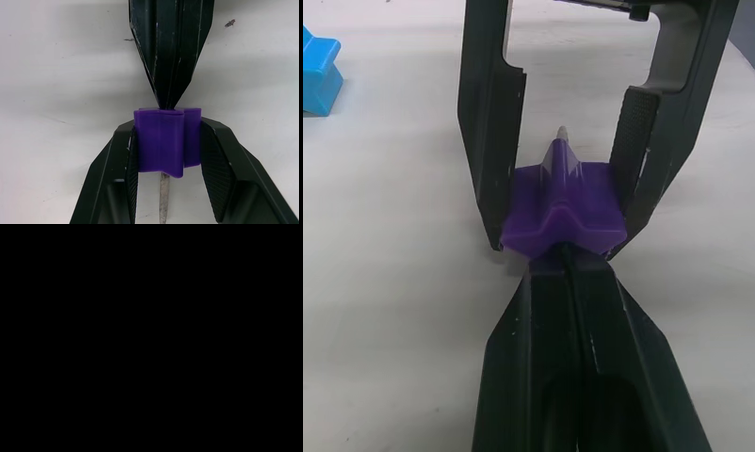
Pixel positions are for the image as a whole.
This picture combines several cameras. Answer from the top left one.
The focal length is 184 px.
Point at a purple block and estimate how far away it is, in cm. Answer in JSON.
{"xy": [167, 142], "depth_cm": 8.2}
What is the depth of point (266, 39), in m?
0.116
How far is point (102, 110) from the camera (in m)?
0.106
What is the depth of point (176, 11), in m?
0.068
